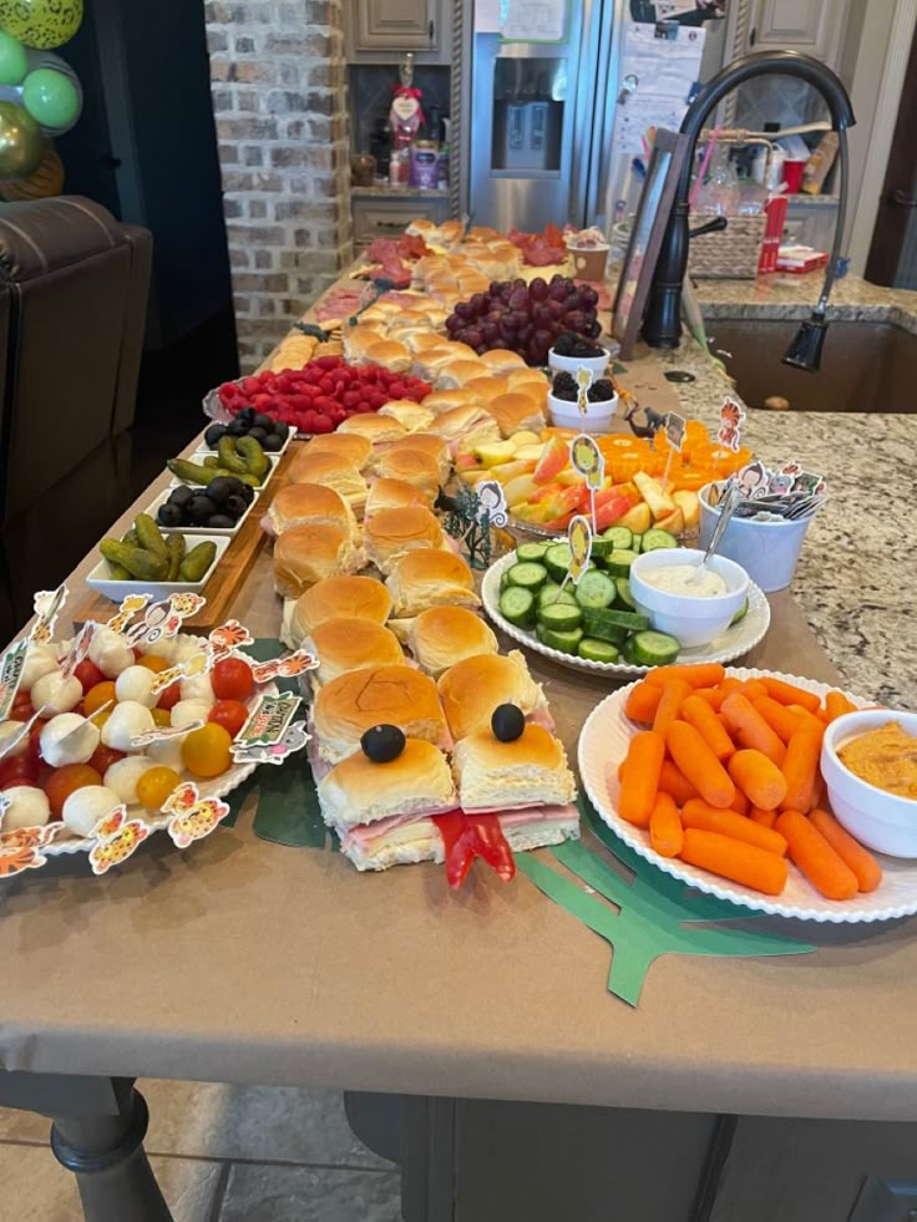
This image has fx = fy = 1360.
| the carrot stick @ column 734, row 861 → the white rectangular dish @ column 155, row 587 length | 22.9 inches |
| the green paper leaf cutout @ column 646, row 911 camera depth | 36.6 inches |
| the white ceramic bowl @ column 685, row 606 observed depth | 44.0 inches |
